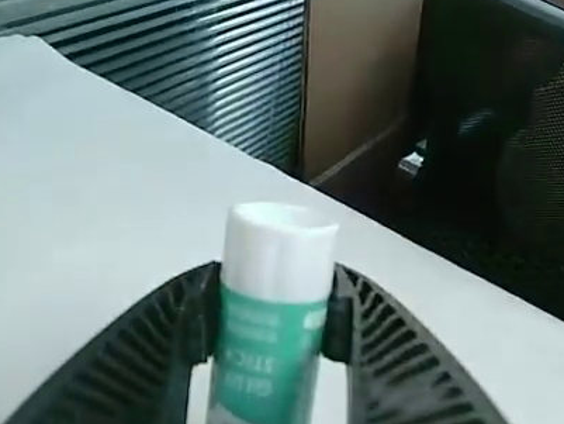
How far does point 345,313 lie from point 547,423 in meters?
0.33

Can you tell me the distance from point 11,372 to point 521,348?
0.33 metres

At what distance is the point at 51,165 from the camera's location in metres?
0.53

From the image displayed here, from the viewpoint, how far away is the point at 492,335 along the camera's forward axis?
0.45m

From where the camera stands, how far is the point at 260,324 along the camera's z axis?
0.424ft

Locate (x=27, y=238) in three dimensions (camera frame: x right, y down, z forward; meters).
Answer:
(-0.182, 0.019, 0.460)

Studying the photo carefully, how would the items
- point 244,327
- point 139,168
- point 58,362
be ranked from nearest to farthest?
point 244,327 → point 58,362 → point 139,168

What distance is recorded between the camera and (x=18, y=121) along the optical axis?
56.6 centimetres

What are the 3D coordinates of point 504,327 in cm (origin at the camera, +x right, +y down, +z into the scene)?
(15.8, 8.2, 45.3)

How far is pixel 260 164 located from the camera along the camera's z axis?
56.2 centimetres

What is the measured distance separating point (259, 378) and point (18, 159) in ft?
1.49

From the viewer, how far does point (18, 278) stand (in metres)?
0.43

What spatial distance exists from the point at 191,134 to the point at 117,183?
0.315ft

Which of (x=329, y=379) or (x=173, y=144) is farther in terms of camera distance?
(x=173, y=144)

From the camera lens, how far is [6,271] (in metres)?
0.43

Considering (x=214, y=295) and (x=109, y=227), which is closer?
(x=214, y=295)

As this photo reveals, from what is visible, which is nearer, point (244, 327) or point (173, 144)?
point (244, 327)

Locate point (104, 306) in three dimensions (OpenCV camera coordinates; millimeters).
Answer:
(-116, 62, 423)

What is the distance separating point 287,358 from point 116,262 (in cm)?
34.3

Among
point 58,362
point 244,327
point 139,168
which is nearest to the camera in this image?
point 244,327

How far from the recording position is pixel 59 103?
596mm

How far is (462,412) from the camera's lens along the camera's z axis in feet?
0.31
